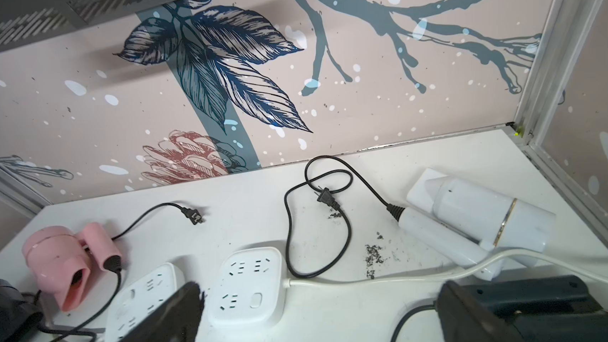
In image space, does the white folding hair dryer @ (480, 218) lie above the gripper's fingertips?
Yes.
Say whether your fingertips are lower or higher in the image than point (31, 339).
Higher.
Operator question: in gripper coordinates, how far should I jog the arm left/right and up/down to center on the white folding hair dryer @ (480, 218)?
Right: 196 millimetres and down: 108 millimetres.
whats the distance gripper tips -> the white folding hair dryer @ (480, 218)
283 millimetres.
